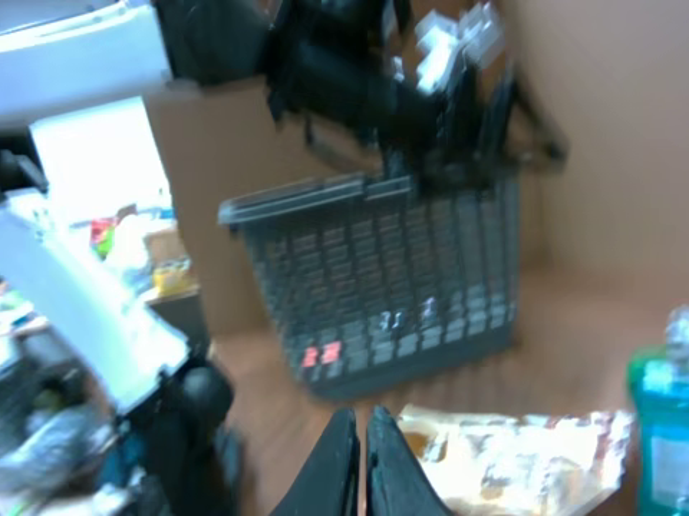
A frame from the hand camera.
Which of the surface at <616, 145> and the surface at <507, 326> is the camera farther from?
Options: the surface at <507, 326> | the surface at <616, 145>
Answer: the surface at <616, 145>
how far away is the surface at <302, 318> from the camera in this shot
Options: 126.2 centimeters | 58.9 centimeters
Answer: 58.9 centimeters
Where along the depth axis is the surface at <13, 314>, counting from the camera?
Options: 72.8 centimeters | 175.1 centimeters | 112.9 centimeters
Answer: 175.1 centimeters
